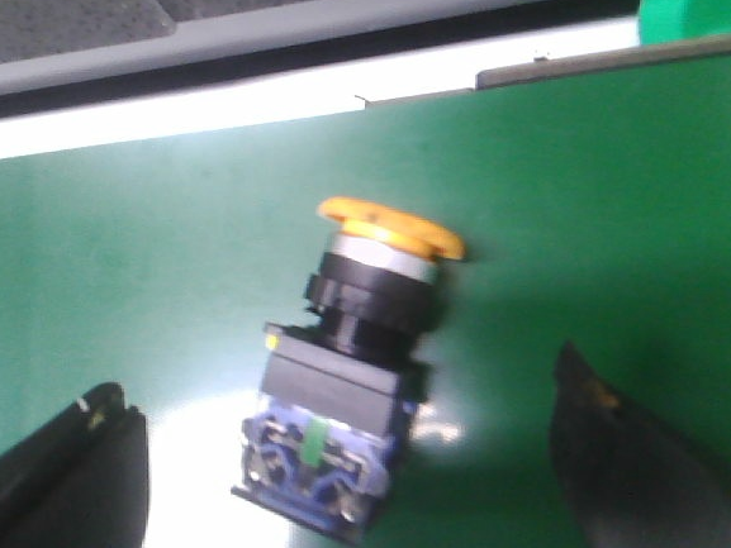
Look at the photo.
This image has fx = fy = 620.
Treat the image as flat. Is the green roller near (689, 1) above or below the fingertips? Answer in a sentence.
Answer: In the image, the green roller near (689, 1) is above the fingertips.
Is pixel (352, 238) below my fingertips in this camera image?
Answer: No.
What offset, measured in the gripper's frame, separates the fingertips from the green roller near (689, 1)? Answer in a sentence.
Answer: The green roller near (689, 1) is 11.4 cm right, 7.5 cm up and 12.5 cm forward.
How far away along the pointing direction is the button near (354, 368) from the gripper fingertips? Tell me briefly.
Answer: Looks like 2.2 cm.
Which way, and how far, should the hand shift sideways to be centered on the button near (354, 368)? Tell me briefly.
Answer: Roughly 0.2 cm right.
